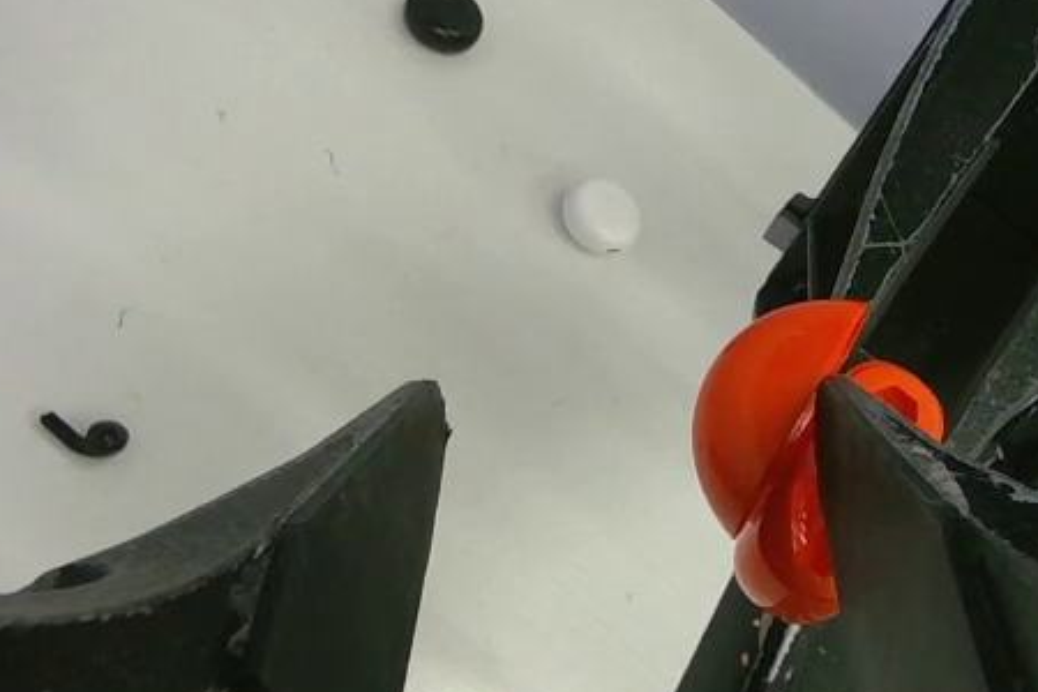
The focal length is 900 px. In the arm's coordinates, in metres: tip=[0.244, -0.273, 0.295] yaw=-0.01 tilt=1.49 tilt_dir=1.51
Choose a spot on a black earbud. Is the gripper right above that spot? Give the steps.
Black earbud: at (104, 437)
Spot straight below the gripper: (313, 686)
Gap right in the picture ≈ -0.100 m
Gap up in the picture ≈ 0.084 m
Picture right, in the arm's axes = (cos(yaw), sin(yaw)) = (cos(-0.01), sin(-0.01)) = (1.000, -0.010)
Picture up, in the arm's axes = (-sin(yaw), cos(yaw)) = (0.010, 1.000)
Move = gap right × picture right + gap up × picture up = -0.100 × (1.000, -0.010) + 0.084 × (0.010, 1.000) = (-0.099, 0.085) m
Target = tip + move = (0.244, -0.273) + (-0.099, 0.085) = (0.145, -0.188) m
Length of the move = √((-0.099)² + 0.085²) = 0.130 m
Lined up (within 0.02 m)? 0.130 ≥ 0.02, so no
